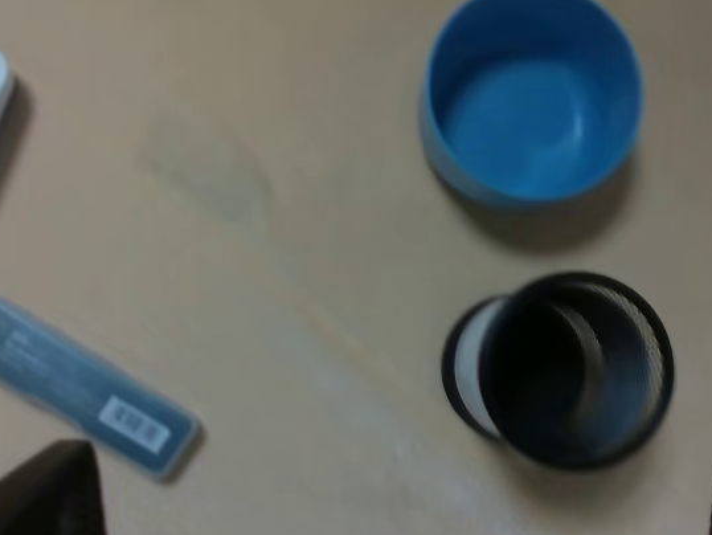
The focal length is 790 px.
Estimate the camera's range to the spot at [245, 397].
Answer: about 41.4 cm
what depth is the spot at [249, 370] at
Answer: about 41.5 cm
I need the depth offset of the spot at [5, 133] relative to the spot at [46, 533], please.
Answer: about 30.4 cm
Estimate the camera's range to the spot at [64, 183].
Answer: about 41.2 cm
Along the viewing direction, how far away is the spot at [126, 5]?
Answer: about 42.5 cm
